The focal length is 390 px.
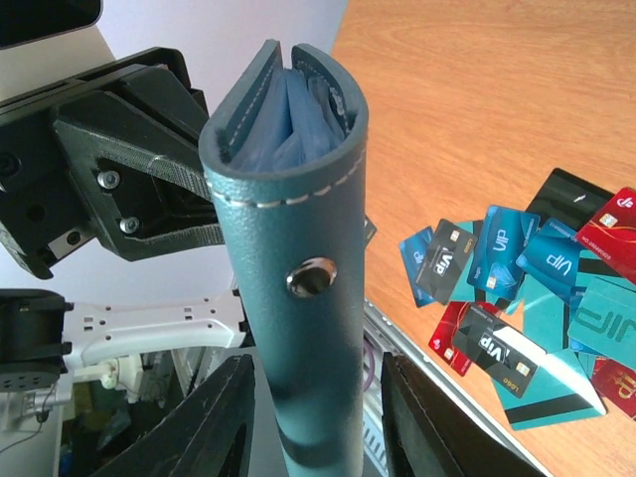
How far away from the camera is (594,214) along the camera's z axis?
0.32m

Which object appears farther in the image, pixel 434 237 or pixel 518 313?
pixel 434 237

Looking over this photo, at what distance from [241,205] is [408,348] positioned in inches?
18.15

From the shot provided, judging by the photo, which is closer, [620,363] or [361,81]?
[620,363]

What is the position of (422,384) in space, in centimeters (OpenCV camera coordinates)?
(2.1, 2.9, 7.5)

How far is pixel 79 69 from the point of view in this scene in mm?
147

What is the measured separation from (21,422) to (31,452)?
6.8 centimetres

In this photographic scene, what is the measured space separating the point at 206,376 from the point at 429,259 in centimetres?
69.1

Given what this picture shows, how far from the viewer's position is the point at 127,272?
747 millimetres

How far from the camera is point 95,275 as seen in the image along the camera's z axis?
0.72 metres

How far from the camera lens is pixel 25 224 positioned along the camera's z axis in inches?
5.38

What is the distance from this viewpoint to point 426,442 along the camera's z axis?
6.0 cm

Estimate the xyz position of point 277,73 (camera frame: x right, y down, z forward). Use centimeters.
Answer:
(-0.7, -3.0, 7.1)

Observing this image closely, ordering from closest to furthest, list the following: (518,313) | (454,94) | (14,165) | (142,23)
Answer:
1. (14,165)
2. (518,313)
3. (454,94)
4. (142,23)

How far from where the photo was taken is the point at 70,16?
12.7 centimetres

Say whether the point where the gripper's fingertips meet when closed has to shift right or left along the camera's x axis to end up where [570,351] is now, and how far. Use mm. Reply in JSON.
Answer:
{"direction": "right", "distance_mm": 216}

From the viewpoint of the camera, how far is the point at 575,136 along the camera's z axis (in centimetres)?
34.3

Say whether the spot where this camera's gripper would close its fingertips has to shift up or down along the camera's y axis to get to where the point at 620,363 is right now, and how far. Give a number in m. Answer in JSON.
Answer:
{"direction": "down", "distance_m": 0.065}

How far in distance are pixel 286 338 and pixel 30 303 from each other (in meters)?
0.46

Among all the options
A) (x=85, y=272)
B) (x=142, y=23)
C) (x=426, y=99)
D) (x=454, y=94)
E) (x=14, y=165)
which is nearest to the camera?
(x=14, y=165)

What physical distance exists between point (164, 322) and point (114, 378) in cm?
108.6

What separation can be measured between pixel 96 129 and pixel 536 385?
388mm

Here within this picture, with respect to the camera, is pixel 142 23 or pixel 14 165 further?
pixel 142 23

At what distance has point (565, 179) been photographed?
34.6cm

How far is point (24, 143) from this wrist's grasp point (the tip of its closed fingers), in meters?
0.12

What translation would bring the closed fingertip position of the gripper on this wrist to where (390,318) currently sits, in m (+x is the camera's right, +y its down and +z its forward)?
(0.095, 0.072, 0.403)

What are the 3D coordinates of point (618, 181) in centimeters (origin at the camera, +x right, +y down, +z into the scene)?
(24.6, -4.4, 31.4)
